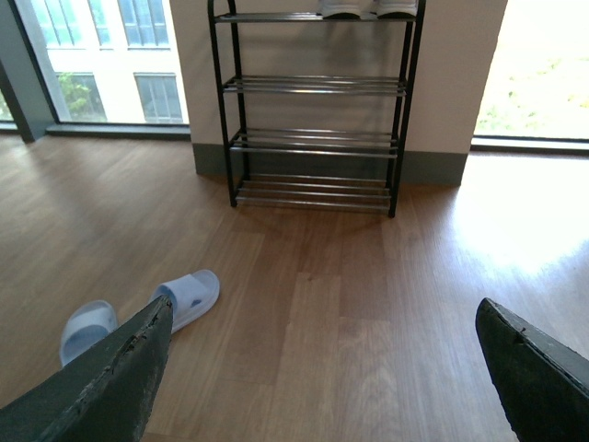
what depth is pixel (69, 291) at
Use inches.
About 32.7 inches.
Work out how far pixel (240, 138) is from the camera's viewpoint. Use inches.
Approximately 48.5 inches.
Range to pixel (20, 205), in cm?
114.6 centimetres.
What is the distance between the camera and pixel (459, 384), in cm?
Somewhere near 63.4 centimetres.
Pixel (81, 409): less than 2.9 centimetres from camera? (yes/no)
No.
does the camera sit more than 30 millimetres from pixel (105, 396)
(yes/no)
Yes.
